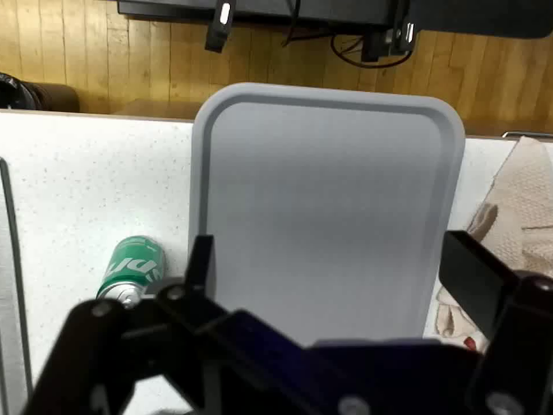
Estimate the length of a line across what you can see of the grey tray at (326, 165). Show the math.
Real size ≈ 30.4 cm
Edge pixels: (190, 206), (446, 227)
Apparent size = √((446 - 190)² + (227 - 206)²) = 257 px
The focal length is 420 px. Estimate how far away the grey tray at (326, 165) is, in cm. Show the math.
Distance = focal length · real size / apparent size = 420 · 30.4 / 257 = 49.7 cm
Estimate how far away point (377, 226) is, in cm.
50.5
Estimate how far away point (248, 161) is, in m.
0.460
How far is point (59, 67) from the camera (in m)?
1.207
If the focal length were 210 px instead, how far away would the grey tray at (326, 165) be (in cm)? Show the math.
Distance = focal length · real size / apparent size = 210 · 30.4 / 257 = 24.8 cm
